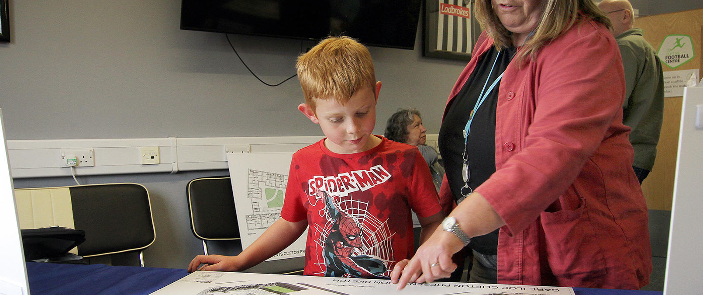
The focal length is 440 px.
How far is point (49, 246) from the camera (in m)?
1.384
